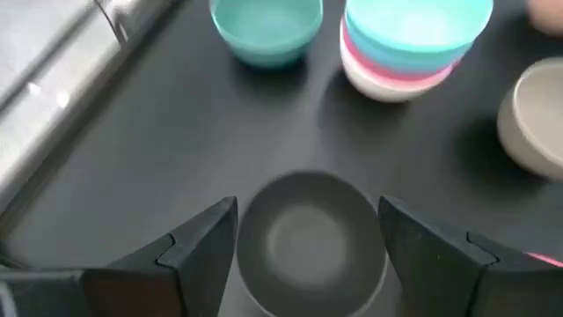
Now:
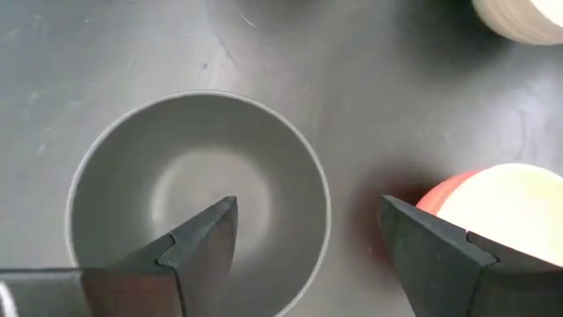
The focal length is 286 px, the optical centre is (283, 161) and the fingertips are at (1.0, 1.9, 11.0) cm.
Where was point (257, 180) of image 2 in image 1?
[334, 228]
